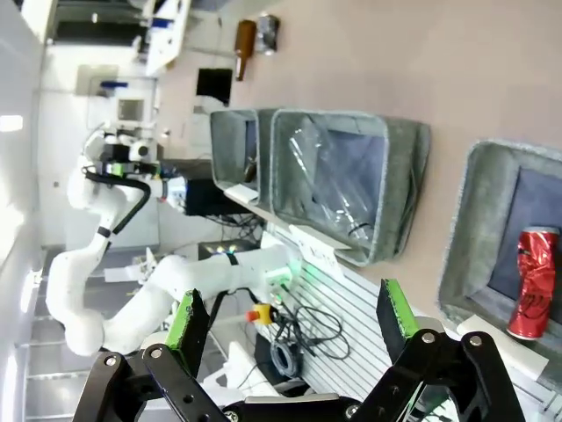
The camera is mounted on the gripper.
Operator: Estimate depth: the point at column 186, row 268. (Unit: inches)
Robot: 34.4 inches.
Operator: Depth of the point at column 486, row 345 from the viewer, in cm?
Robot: 8.5 centimetres.
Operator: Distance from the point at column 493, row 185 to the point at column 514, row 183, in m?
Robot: 0.030 metres.
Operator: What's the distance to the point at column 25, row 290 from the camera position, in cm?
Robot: 316.3 centimetres.
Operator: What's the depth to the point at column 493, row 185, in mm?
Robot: 329 millimetres.
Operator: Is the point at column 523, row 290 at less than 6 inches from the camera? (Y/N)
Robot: N.
